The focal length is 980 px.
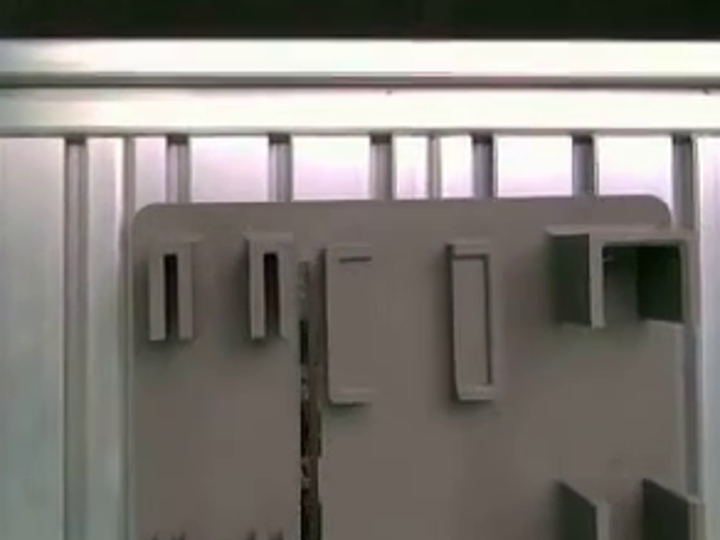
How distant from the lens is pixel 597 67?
1.286 ft

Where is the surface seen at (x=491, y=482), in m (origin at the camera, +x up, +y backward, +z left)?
(-0.080, -0.384, -0.049)

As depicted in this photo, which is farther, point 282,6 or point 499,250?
point 282,6

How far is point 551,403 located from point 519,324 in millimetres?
32

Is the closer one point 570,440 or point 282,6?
point 570,440

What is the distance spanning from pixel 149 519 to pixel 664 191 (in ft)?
0.78

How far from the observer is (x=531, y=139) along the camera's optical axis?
1.282ft

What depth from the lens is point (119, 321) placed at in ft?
1.22

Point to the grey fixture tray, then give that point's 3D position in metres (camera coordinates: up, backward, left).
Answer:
(504,477), at (-0.078, -0.384, -0.054)

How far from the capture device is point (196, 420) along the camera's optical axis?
0.37 metres

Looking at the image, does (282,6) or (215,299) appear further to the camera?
(282,6)

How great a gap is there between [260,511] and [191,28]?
2.956 ft

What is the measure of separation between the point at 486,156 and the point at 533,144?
19 mm

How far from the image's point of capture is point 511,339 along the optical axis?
0.38 m

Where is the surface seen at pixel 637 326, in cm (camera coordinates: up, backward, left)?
(-2.1, -39.1, -10.5)

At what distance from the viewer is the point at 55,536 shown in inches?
14.54

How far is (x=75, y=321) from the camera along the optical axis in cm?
36.9

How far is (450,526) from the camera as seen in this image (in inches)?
15.04
